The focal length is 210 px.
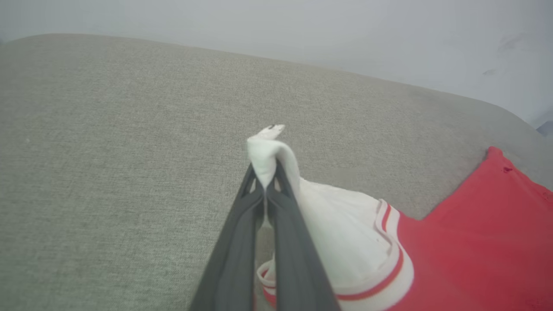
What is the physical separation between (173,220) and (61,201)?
0.083 metres

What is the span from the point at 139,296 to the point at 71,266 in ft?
0.161

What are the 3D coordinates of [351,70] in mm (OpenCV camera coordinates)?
(223, -228, 616)

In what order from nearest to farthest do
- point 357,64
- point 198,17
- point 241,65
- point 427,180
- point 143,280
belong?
1. point 143,280
2. point 427,180
3. point 241,65
4. point 198,17
5. point 357,64

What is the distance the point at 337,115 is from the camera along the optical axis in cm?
29.0

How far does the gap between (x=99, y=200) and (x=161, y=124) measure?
0.090m

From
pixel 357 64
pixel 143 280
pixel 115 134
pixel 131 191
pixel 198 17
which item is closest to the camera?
pixel 143 280

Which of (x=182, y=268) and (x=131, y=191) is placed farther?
(x=131, y=191)

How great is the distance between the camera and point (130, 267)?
13.5cm

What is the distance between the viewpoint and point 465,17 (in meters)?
0.519

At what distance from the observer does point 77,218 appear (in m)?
0.146

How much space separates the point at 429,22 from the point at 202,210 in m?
0.687

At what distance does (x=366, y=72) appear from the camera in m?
0.621

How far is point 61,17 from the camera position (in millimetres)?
478

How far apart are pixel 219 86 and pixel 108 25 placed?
0.449m

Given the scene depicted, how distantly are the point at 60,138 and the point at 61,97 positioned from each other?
7.0cm

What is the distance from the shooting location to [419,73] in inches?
24.95

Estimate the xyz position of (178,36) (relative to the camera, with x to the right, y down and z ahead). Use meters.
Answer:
(-0.241, -0.281, 0.522)

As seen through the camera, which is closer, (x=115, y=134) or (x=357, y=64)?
(x=115, y=134)

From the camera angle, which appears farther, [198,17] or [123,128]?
[198,17]

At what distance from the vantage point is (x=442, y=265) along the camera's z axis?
0.172m

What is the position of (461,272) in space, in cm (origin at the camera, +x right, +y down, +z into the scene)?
(15.6, 10.4, 17.0)

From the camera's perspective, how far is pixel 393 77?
638 millimetres
